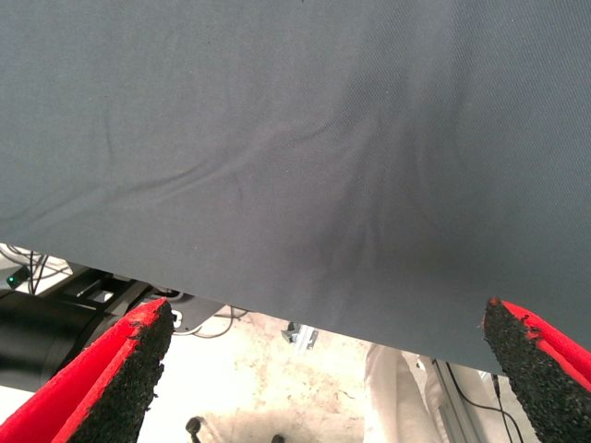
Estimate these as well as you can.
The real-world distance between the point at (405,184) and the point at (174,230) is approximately 143mm.
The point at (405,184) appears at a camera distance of 205mm.
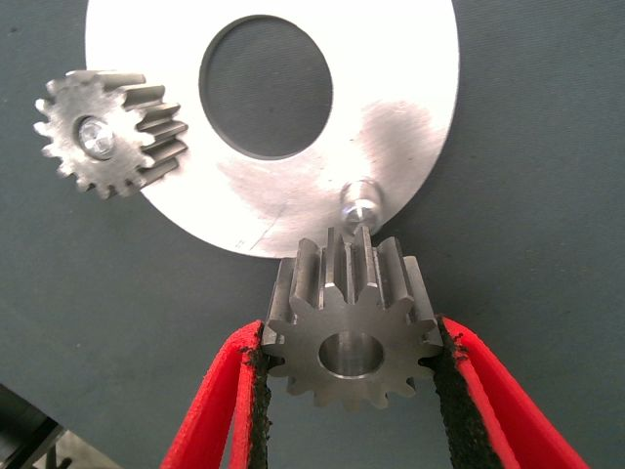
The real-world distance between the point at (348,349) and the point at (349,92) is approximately 89mm.
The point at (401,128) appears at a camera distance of 137mm.
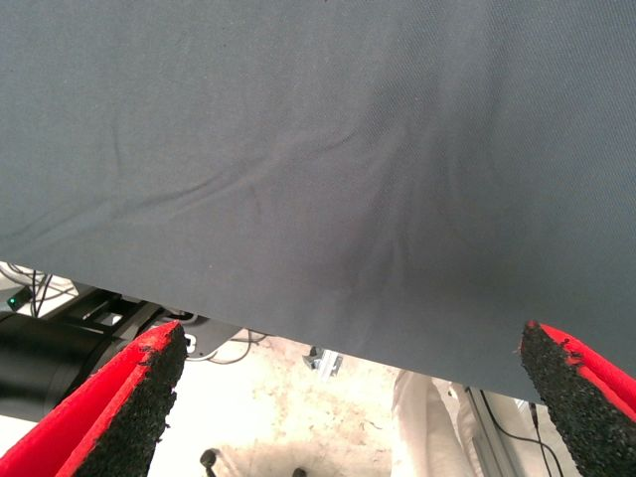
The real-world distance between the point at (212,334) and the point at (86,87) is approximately 859mm.
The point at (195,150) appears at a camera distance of 198mm.
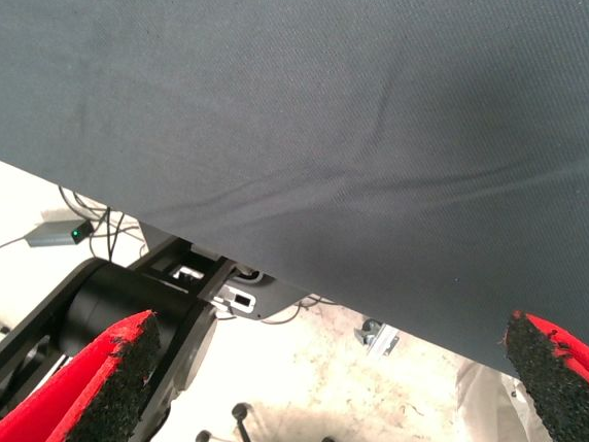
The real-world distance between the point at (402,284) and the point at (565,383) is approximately 100mm.
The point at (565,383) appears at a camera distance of 75mm.
